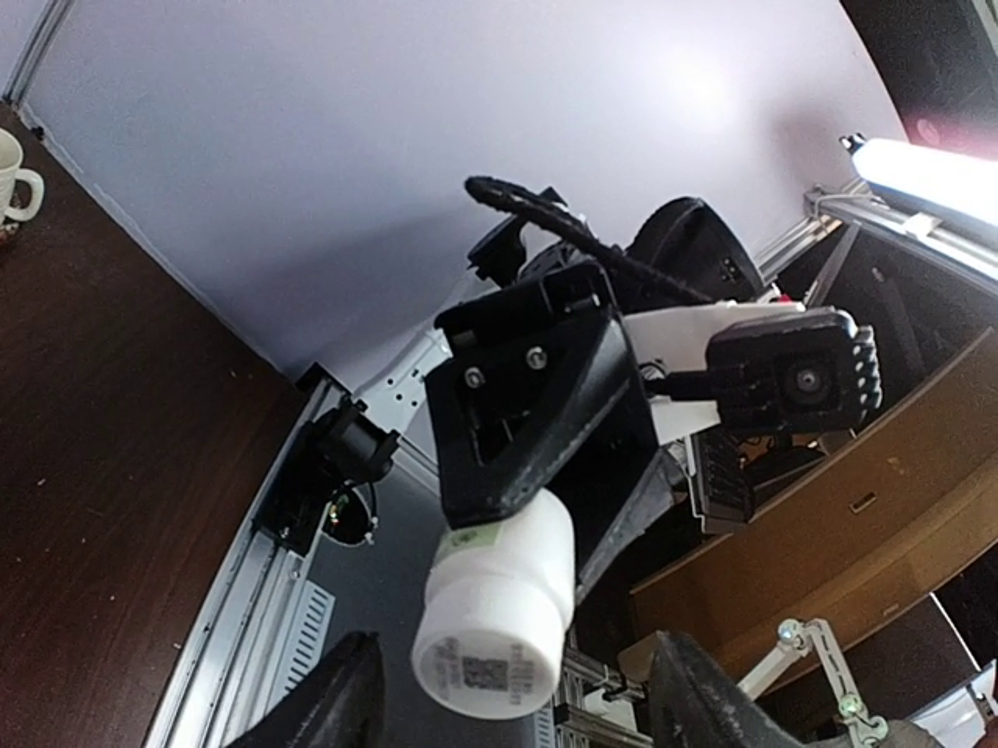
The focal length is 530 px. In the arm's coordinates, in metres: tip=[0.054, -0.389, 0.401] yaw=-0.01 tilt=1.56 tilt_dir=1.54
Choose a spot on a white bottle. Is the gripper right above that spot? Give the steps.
White bottle: at (501, 585)
Going straight down, the gripper lands at: (519, 660)
Offset right in the image ≈ -0.017 m
Offset up in the image ≈ 0.002 m
Image right, in the arm's axes = (cos(yaw), sin(yaw)) = (cos(-0.01), sin(-0.01)) = (1.000, -0.010)
Image up, in the arm's axes = (-sin(yaw), cos(yaw)) = (0.010, 1.000)
Move = offset right × image right + offset up × image up = -0.017 × (1.000, -0.010) + 0.002 × (0.010, 1.000) = (-0.017, 0.002) m
Goal = tip + move = (0.054, -0.389) + (-0.017, 0.002) = (0.037, -0.387) m
Distance to move = √((-0.017)² + 0.002²) = 0.017 m
Lined up (within 0.02 m)? 0.017 < 0.02, so yes
